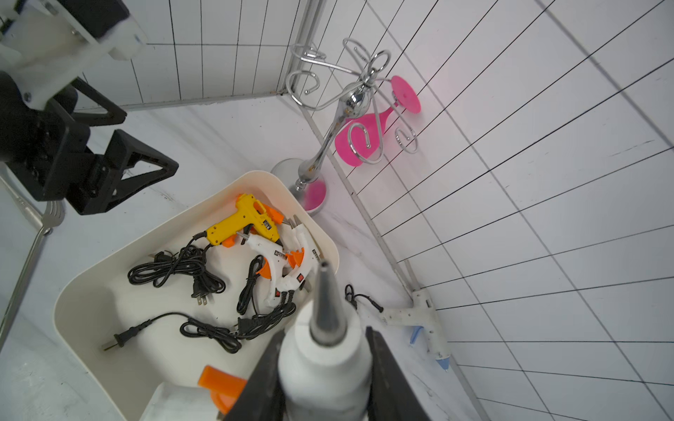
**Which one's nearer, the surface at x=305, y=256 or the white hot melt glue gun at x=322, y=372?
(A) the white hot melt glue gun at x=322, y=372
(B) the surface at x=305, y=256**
A

